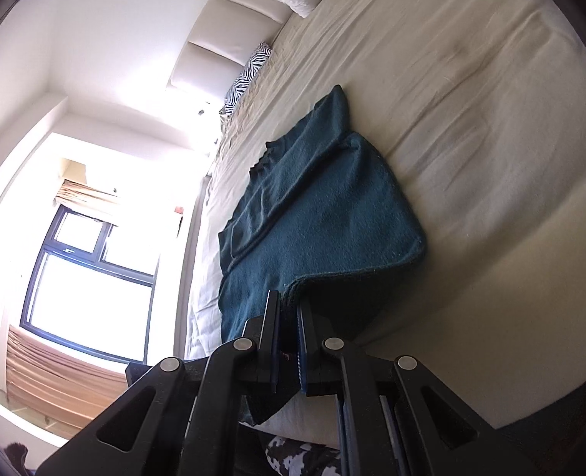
From the lens, the spot at [437, 313] is about 17.3 centimetres away.
Of the spot at [468, 224] and the collar at [270, 158], the shallower in depth is the spot at [468, 224].
Along the camera's viewing axis, the spot at [245, 289] is 51.2 centimetres out.
Of the spot at [102, 357] and the spot at [251, 370], the shallower in depth is the spot at [251, 370].
Going straight from the collar at [270, 158] to the spot at [468, 224] covers 49.6 centimetres.
